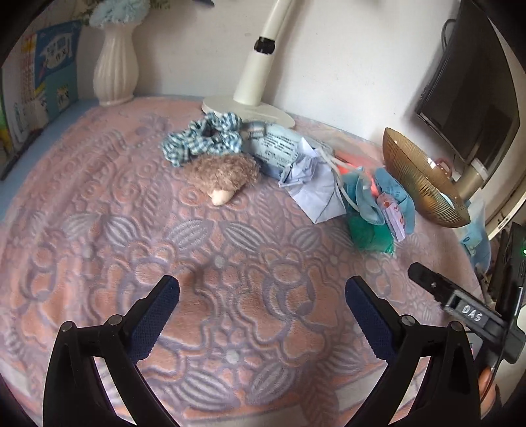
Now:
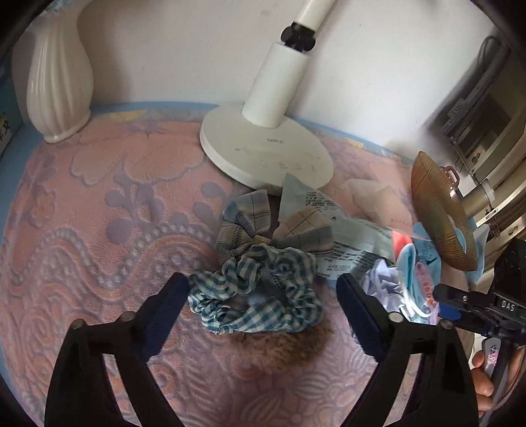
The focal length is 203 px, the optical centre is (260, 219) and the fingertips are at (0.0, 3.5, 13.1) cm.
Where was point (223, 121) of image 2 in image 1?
[219, 99]
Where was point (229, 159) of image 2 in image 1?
[219, 111]
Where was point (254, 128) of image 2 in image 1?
[239, 104]
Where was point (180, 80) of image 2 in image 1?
[194, 79]
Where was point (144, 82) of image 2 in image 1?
[171, 80]
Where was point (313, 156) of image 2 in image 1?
[281, 119]
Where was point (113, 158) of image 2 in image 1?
[147, 109]
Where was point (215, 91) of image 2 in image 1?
[217, 88]
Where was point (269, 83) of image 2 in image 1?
[247, 75]
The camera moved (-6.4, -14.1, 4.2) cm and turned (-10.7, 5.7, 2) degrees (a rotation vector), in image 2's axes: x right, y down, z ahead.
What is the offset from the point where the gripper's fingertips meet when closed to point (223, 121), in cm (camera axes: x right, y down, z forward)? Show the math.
Same point in image 1: (219, 99)
Lens distortion: too large to triangulate
Estimated depth ≈ 19.7 cm
Right of the camera ≈ -4.0 cm
Down from the camera ≈ -10.6 cm
From the fingertips = (right, down, depth) − fingertips = (-4.0, -10.6, 19.7) − (0.0, 3.5, 13.1) = (-4.0, -14.1, 6.6) cm
Is that point where the fingertips would close? no
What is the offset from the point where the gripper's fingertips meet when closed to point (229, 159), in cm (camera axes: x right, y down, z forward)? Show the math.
Same point in image 1: (219, 111)
Lens distortion: too large to triangulate
Estimated depth ≈ 16.6 cm
Right of the camera ≈ -2.6 cm
Down from the camera ≈ -5.1 cm
From the fingertips = (right, down, depth) − fingertips = (-2.6, -5.1, 16.6) − (0.0, 3.5, 13.1) = (-2.6, -8.6, 3.5) cm
Is that point where the fingertips would close? no
